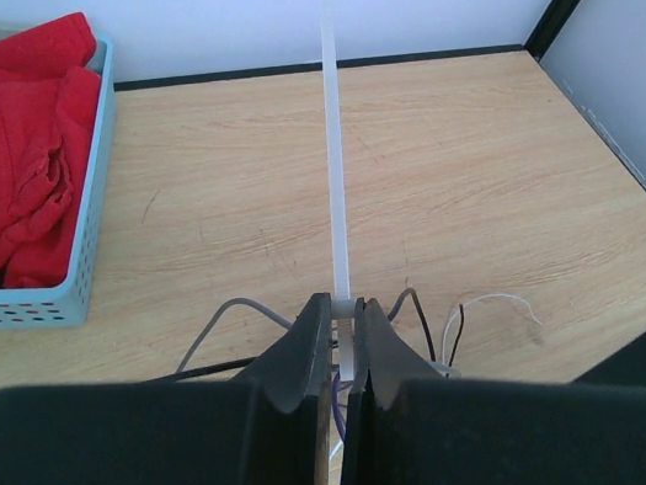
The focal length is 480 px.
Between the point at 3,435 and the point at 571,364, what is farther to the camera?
the point at 571,364

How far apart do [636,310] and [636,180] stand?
0.226 metres

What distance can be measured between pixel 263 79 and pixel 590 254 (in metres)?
0.461

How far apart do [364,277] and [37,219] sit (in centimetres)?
29.3

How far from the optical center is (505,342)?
48.1 cm

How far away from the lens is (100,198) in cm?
46.5

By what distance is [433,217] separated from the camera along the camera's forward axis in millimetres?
554

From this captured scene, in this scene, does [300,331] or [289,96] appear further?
[289,96]

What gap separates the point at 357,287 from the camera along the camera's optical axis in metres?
0.486

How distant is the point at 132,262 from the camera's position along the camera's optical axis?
0.455 m

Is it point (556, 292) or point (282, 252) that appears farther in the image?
point (556, 292)

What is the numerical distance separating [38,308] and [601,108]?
2.699 feet

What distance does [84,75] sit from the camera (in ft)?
1.454

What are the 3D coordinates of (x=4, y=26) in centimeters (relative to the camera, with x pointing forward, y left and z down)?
(47.9, 30.7, -20.8)

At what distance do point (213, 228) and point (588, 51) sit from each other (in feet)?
2.205

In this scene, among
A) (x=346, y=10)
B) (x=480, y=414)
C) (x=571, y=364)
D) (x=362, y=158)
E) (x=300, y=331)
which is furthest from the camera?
(x=346, y=10)

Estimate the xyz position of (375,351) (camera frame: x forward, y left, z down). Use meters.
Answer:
(0.097, -0.011, 0.022)

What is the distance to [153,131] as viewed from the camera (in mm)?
545

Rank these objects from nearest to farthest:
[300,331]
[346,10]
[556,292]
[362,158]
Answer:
[300,331] → [556,292] → [362,158] → [346,10]

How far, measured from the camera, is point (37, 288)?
13.38 inches

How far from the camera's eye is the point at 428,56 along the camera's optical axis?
75.7 cm

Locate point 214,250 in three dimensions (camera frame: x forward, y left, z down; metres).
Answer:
(0.478, 0.106, 0.008)

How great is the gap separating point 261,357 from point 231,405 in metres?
0.056
